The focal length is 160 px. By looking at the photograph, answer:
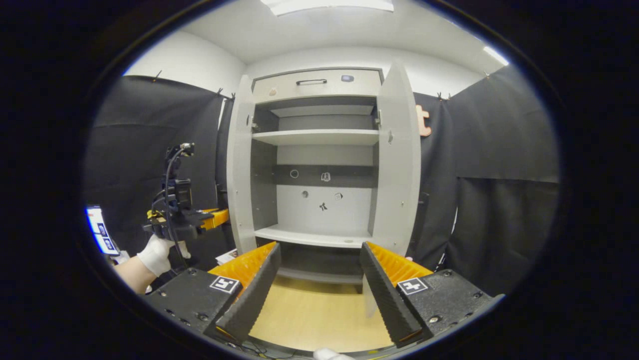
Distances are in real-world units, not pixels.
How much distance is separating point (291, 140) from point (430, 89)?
1.39m

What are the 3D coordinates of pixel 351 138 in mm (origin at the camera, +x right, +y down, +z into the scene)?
(122, -201, 590)

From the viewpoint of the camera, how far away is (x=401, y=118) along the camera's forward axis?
11.11 inches

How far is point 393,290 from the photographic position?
0.07 metres

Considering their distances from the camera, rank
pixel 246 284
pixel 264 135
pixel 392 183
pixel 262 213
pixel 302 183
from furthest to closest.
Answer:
pixel 302 183 > pixel 262 213 > pixel 264 135 > pixel 392 183 > pixel 246 284

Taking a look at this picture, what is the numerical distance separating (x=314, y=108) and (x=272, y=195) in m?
0.55

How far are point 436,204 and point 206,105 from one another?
78.52 inches

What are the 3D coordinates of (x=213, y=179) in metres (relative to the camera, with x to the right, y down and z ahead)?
(-0.789, -0.035, 0.999)

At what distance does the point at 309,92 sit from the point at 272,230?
0.70 metres

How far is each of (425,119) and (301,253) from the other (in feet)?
4.58

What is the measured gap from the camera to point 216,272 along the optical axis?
0.08m

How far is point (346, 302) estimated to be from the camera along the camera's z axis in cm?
55.0

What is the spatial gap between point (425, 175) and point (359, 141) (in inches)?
27.76

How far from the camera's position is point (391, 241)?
334 mm

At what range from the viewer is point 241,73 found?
1205mm

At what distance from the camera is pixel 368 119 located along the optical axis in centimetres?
74.9

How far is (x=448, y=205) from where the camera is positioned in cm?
94.7

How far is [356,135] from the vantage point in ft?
1.75

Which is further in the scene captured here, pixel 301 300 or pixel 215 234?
pixel 215 234

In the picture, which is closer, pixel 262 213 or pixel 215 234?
pixel 262 213

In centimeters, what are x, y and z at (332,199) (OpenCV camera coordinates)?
(6.5, 9.6, 87.7)

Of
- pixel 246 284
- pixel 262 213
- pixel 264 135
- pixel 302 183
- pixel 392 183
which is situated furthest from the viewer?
pixel 302 183
